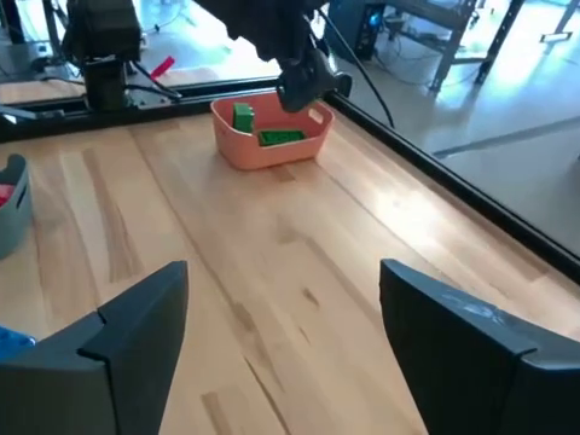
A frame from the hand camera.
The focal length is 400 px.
the orange-red tray located at (270, 144) z-depth (millimeters): 520
